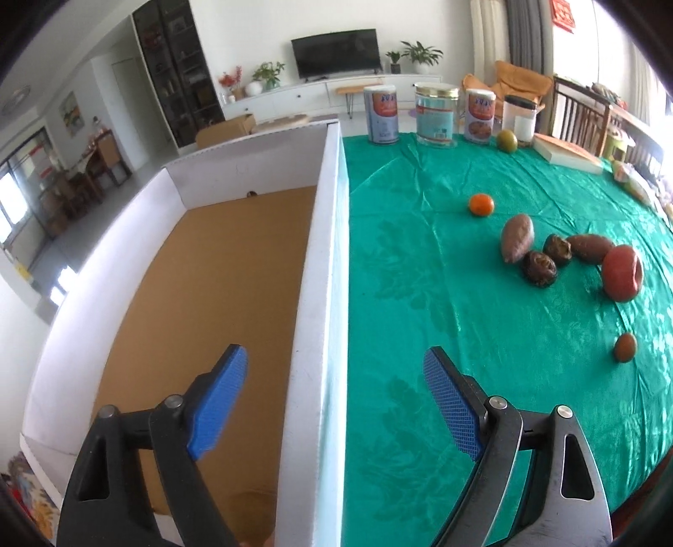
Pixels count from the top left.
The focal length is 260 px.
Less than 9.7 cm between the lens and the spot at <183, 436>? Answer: yes
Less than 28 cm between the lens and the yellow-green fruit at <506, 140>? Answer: no
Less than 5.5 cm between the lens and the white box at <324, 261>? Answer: no
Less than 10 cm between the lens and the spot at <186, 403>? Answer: yes
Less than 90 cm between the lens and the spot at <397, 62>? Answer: no
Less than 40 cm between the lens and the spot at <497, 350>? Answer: yes
